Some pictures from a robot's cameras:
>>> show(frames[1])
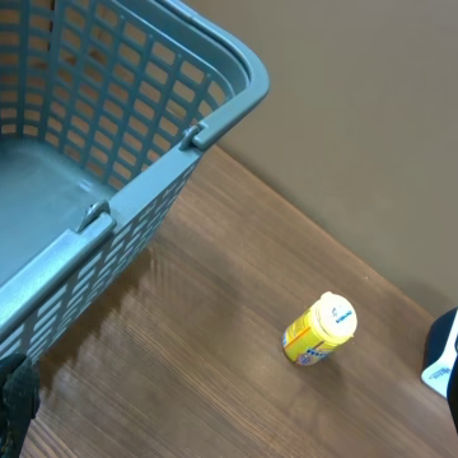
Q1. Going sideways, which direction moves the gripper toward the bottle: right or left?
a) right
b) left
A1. a)

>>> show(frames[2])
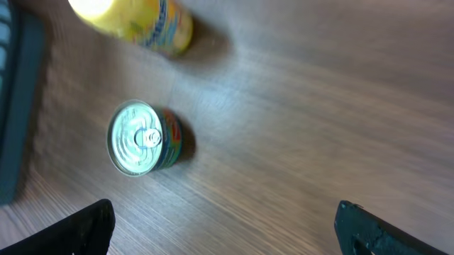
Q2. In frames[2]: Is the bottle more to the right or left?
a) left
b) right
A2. a)

